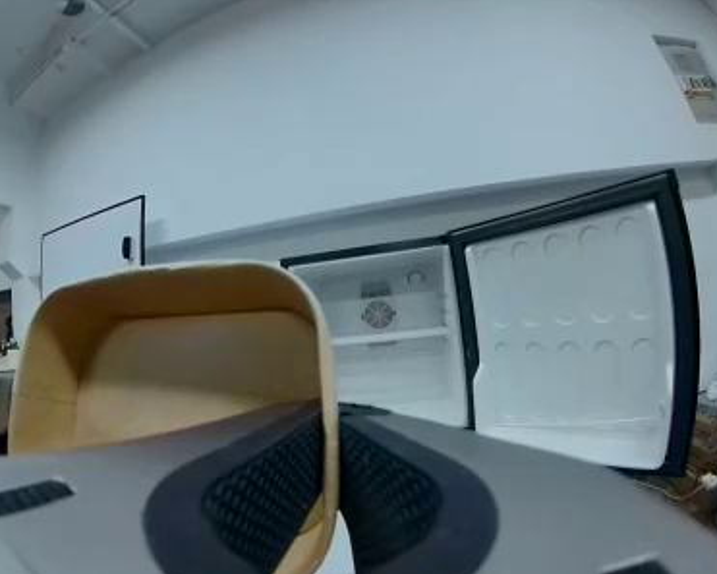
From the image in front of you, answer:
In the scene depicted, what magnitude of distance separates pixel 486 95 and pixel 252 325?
1374 millimetres

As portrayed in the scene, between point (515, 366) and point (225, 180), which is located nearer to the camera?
point (515, 366)

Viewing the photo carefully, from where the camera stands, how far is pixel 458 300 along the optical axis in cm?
61.0

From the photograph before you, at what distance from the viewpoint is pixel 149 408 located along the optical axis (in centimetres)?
13.0

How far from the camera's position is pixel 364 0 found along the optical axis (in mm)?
1135

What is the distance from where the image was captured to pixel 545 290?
47.8 cm

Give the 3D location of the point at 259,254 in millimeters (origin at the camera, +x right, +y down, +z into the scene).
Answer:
(-466, -152, 1320)

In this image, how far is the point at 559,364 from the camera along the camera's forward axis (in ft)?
1.557

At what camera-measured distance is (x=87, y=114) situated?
4.731 ft

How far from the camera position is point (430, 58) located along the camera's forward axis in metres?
1.085

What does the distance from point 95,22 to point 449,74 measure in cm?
221.6

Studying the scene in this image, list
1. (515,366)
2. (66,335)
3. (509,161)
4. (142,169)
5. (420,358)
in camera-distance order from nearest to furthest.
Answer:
(66,335), (515,366), (420,358), (509,161), (142,169)

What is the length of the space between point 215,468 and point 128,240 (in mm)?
1627

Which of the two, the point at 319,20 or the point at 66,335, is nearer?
the point at 66,335

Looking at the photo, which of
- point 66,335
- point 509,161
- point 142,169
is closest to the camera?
point 66,335

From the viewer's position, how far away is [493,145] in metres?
1.059

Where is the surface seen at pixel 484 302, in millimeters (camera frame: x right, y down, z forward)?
(246, 33, 559)

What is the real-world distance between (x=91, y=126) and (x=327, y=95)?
185.8 centimetres

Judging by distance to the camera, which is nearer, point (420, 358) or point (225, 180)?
point (420, 358)

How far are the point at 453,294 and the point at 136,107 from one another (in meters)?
2.130

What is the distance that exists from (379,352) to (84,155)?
7.759 feet

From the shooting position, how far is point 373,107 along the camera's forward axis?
3.684 feet

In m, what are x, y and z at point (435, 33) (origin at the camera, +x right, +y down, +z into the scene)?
(0.401, -1.181, 1.080)
